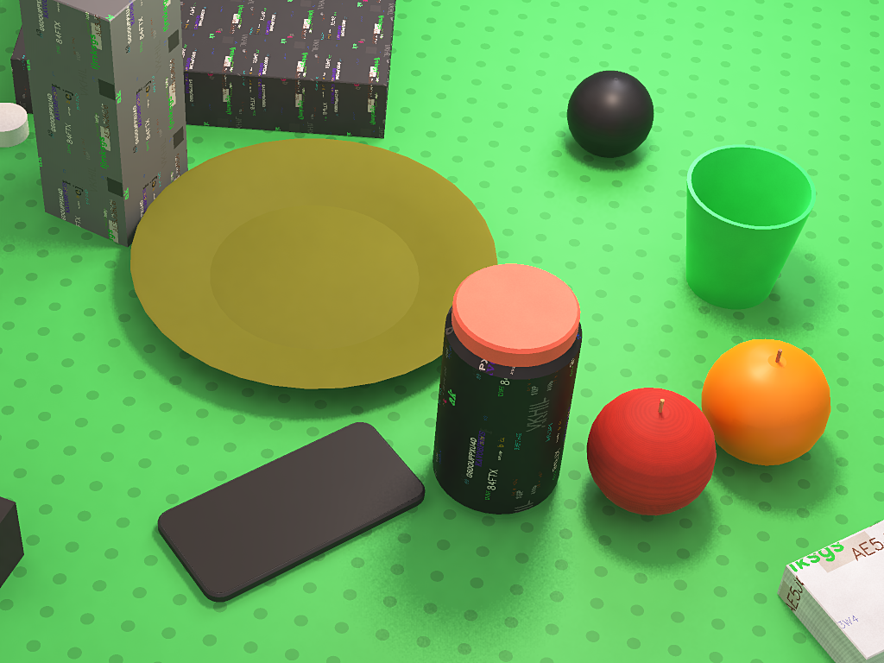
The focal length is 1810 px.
depth of the phone at [289, 511]
Measure in mm.
1131

what depth is the cup at [748, 198] at
Measure in mm.
1309

Give the 3D distance separating the phone at [289, 511] and the cup at [748, 198]. Measure in mm.
418

Estimate the camera's range to point [299, 369]. Measure in mm.
1210

